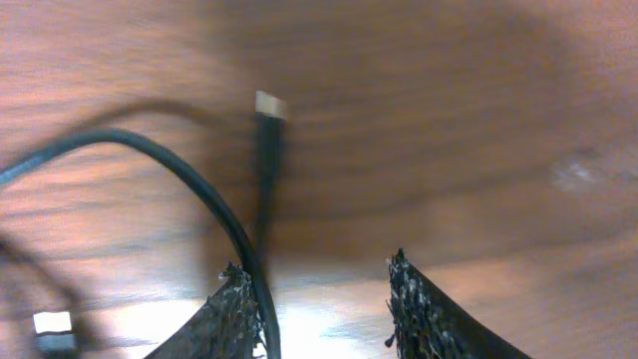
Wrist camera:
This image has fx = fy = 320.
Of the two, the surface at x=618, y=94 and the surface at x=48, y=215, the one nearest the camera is the surface at x=48, y=215.
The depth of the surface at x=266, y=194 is 0.120 meters.
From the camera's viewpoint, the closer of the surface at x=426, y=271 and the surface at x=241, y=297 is the surface at x=241, y=297.
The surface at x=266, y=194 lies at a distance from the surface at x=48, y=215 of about 0.074 meters.
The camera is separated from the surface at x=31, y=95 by 0.110 meters.
